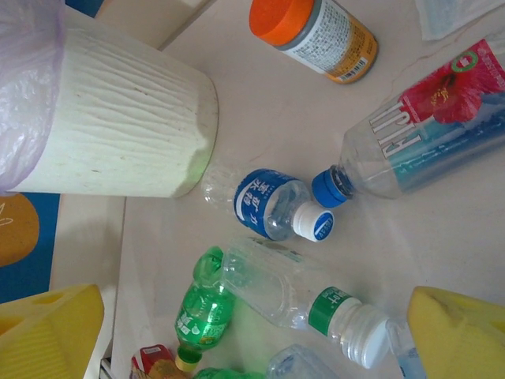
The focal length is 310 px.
Suppose you tipped the photo onto its side so its top edge faced right. Which of the blue-labelled bottle seen at (269,200) or the green bottle seen at (202,320) would sit nearer the left edge?
Answer:
The green bottle
Suppose the wrist-camera picture is spun 180 degrees. Of the green bottle seen at (202,320) or the blue-labelled bottle seen at (269,200), which ends up closer to the image's top?
Answer:
The green bottle
